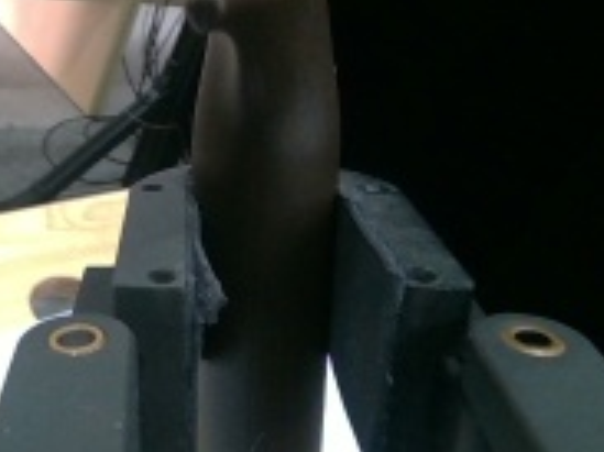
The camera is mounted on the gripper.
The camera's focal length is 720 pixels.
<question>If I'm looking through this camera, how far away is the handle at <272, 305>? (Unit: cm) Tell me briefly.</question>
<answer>The handle at <272, 305> sits about 9.7 centimetres away.</answer>
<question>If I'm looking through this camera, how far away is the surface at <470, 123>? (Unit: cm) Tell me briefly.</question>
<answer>Maybe 119.5 centimetres.</answer>
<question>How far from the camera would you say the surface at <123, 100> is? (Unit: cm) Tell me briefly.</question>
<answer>Looks like 198.0 centimetres.</answer>
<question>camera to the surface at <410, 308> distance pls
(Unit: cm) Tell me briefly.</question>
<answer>It's about 8.0 centimetres away.</answer>
